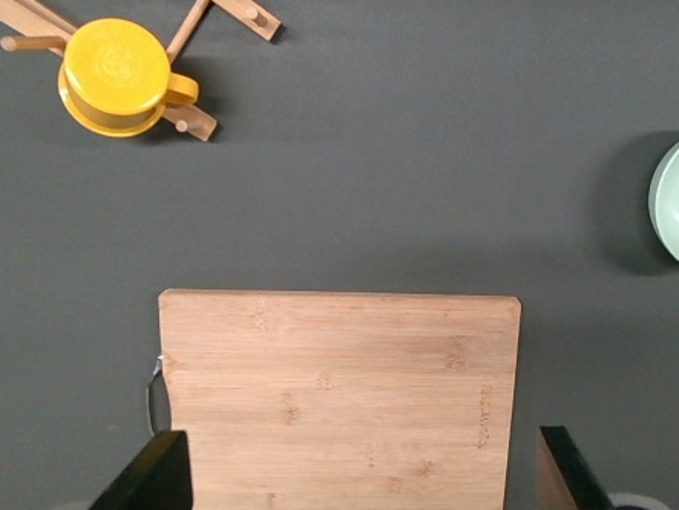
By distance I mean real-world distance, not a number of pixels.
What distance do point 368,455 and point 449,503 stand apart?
99mm

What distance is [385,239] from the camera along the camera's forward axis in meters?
0.545

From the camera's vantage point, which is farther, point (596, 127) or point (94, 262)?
point (94, 262)

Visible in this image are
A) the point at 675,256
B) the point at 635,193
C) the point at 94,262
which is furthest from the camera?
the point at 94,262

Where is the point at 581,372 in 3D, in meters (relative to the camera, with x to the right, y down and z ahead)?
(0.238, 0.116, 0.565)

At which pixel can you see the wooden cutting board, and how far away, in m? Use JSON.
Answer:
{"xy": [341, 405], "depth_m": 0.575}

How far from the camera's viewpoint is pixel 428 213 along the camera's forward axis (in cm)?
53.7

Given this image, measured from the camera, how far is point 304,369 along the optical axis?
568 mm

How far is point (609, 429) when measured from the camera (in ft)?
1.894

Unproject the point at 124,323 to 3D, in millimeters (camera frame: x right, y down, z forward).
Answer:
(-198, 64, 578)

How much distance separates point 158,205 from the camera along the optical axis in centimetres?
54.9

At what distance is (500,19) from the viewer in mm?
493

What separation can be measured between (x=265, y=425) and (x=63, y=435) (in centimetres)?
19.9

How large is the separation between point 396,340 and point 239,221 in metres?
0.180

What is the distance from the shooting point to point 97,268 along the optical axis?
0.566m

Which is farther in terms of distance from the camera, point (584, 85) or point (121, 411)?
point (121, 411)

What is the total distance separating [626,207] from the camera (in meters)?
0.525

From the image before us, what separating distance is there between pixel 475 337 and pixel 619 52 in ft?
0.941
